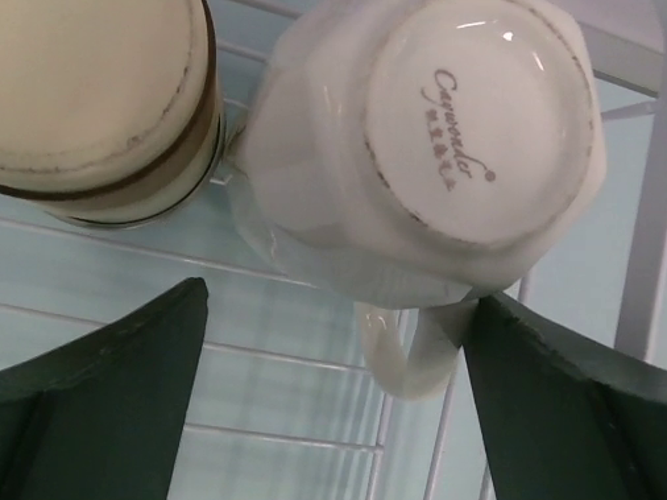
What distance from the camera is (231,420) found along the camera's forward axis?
8.20 inches

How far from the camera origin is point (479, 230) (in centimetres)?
8.7

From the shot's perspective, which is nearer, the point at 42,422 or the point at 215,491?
the point at 42,422

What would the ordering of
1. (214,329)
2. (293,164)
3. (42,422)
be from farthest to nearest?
(214,329), (293,164), (42,422)

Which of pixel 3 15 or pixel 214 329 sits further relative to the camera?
pixel 214 329

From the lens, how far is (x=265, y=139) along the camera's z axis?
97 mm

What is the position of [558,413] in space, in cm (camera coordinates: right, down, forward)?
(3.6, 2.6, 8.3)

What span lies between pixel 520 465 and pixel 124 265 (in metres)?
0.156

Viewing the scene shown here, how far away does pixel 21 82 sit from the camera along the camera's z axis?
9.7 cm

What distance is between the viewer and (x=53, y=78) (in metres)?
0.098

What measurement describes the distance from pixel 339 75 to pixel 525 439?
2.96 inches

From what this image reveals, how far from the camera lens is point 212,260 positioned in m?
0.204

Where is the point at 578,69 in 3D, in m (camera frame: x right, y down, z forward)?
(0.044, -0.032, 0.090)

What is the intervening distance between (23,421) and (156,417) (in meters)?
0.048

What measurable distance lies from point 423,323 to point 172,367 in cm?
6.2

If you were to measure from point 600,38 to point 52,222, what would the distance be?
0.832ft

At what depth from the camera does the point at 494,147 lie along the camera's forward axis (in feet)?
0.286

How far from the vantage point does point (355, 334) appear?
0.217m

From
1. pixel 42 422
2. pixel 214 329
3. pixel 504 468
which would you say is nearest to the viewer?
pixel 42 422

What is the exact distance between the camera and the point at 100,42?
0.100 metres

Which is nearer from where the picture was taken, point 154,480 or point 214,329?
point 154,480

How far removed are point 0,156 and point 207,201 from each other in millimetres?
106

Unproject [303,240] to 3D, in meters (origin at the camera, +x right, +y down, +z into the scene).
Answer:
(-0.006, -0.002, 0.098)
